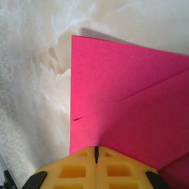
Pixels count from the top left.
1. How far away does the paper at [135, 102] sit from the point where this was shot?
The range from the camera to the paper at [135, 102] is 6.7 cm.
2. What is the distance between the camera and the surface at [78, 71]?
The surface at [78, 71] has a depth from the camera of 9.3 cm.
3. How far back from the lens is the surface at [0, 18]?
The camera sees the surface at [0, 18] at a depth of 20.5 cm.
4. Please tell me the depth of the surface at [141, 46] as seen from the camera.
The photo places the surface at [141, 46] at a depth of 6.2 cm.
5. The surface at [120, 70] closer than 3 cm to the lens? Return a boolean.
False
6. If you measured straight from the paper at [135, 102] to the surface at [75, 139] with a ruler, what would you get?
The vector from the paper at [135, 102] to the surface at [75, 139] has a length of 6.0 cm.
7. Give the depth of the surface at [107, 114] relative to the camera.
The surface at [107, 114] sits 8.1 cm from the camera.
